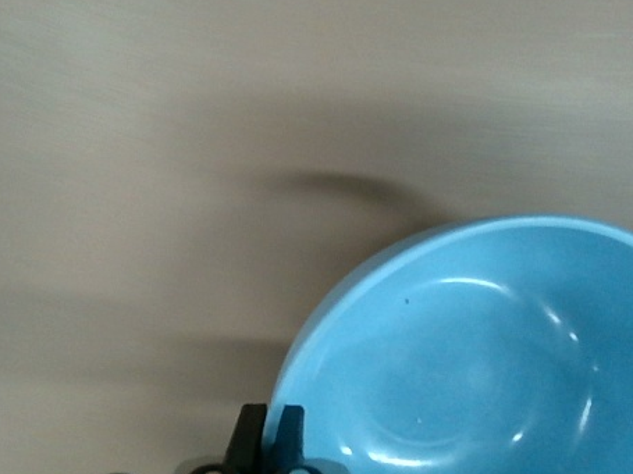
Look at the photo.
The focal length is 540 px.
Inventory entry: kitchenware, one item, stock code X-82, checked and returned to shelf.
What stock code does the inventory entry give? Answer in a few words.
X-82
What distance is the blue bowl seen at (508, 388) from the camera at? A rough figure will do. Tell me briefly.
That's 0.19 m.
How far is the blue bowl seen at (508, 388) from pixel (274, 288)? A rough figure will do. Tell me briefly.
That's roughly 0.09 m.
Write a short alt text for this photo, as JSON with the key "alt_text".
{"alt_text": "A shiny blue bowl at the lower right on a plain greyish-beige surface, with black gripper fingers at its rim."}
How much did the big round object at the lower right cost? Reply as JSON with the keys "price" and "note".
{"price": null, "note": "The price can't be told from the photo."}
Verify: pixel (239, 467) has smaller depth from the camera than pixel (120, 314).
yes
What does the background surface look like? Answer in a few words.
Plain, smooth, greyish-beige surface
